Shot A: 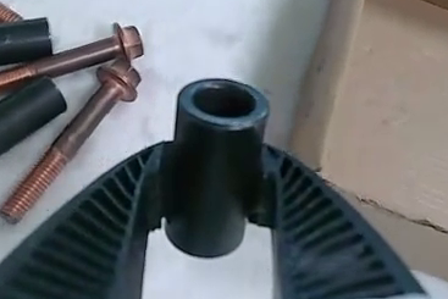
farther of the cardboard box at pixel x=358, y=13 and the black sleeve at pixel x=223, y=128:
cardboard box
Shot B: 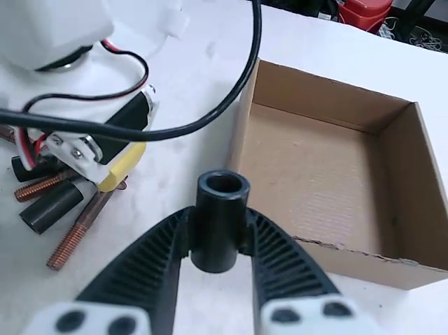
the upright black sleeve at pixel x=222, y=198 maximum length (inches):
1.6
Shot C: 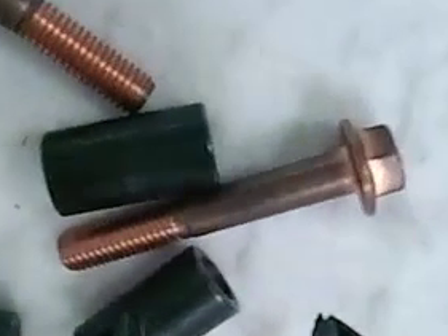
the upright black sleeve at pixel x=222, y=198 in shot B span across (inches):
0.9
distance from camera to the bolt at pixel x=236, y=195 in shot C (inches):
5.5
